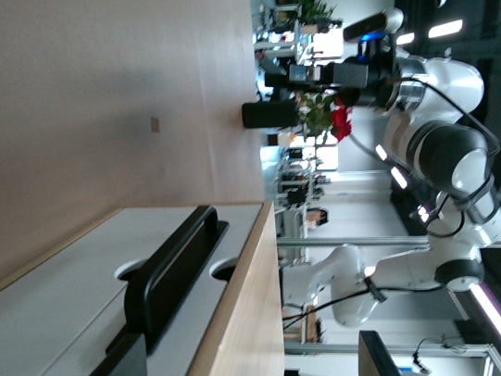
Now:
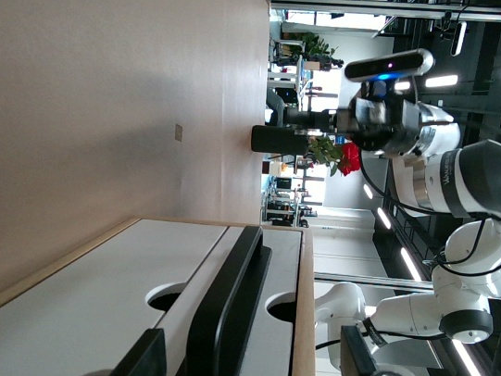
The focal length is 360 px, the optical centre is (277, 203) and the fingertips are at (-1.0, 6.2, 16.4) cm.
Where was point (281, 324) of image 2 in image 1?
[218, 283]
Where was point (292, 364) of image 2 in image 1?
[216, 311]
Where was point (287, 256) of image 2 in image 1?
[242, 228]
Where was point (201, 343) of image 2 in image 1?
[134, 299]
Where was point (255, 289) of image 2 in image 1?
[204, 257]
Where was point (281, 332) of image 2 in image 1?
[215, 289]
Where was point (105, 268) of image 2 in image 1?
[86, 253]
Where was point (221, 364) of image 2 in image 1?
[153, 314]
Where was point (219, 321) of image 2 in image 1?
[148, 282]
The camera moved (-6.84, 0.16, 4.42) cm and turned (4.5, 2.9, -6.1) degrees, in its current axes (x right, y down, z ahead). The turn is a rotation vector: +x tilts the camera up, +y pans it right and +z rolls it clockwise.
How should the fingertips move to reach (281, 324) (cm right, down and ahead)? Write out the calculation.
Match in image 1: (218, 283)
Lens distortion: small
Without the rotation = (218, 283) rotated by (-4.5, -2.9, 6.1) degrees = (188, 306)
Parallax in x = 188 − 281 = -93 px
Pixels from centre = 188 − 277 = -89 px
Depth = (focal length × move right − pixels from centre × move ahead) ÷ parallax = (360 × (-6.84) − (-89) × 4.42) ÷ (-93) = (-2462.4 − (-393.38)) ÷ (-93) = -2069.02 ÷ (-93) = 22.2 cm
Right of the camera = (x − centre x) × depth ÷ focal length = (281 − 277) × 22.2 ÷ 360 = 0.2 cm
Down from the camera = (y − centre y) × depth ÷ focal length = (324 − 203) × 22.2 ÷ 360 = 7.5 cm
Offset = (right, down, depth) − fingertips = (0.2, 7.5, 22.2) − (-1.0, 6.2, 16.4) = (1.2, 1.3, 5.8) cm
Between the fingers? no
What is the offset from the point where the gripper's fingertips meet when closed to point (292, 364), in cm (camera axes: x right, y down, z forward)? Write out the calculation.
Match in image 1: (216, 311)
Lens distortion: small
Without the rotation = (216, 311) rotated by (-4.5, -2.9, 6.1) degrees = (182, 336)
Parallax in x = 182 − 292 = -110 px
Pixels from centre = 182 − 277 = -95 px
Depth = (focal length × move right − pixels from centre × move ahead) ÷ parallax = (360 × (-6.84) − (-95) × 4.42) ÷ (-110) = (-2462.4 − (-419.9)) ÷ (-110) = -2042.5 ÷ (-110) = 18.6 cm
Right of the camera = (x − centre x) × depth ÷ focal length = (292 − 277) × 18.6 ÷ 360 = 0.8 cm
Down from the camera = (y − centre y) × depth ÷ focal length = (364 − 203) × 18.6 ÷ 360 = 8.3 cm
Offset = (right, down, depth) − fingertips = (0.8, 8.3, 18.6) − (-1.0, 6.2, 16.4) = (1.8, 2.1, 2.2) cm
Between the fingers? no
